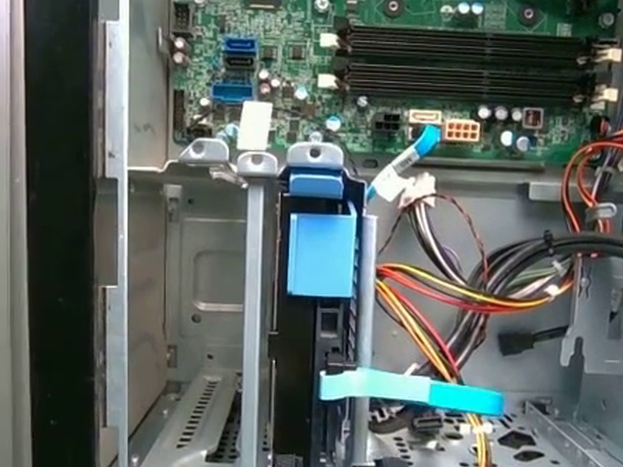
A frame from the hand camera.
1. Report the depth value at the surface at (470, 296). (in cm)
25.8cm
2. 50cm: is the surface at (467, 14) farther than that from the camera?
no
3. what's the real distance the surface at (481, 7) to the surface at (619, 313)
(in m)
0.177m
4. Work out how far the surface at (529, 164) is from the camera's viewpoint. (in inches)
12.8in
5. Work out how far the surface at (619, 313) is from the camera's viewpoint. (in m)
0.280m
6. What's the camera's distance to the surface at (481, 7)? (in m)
0.305m
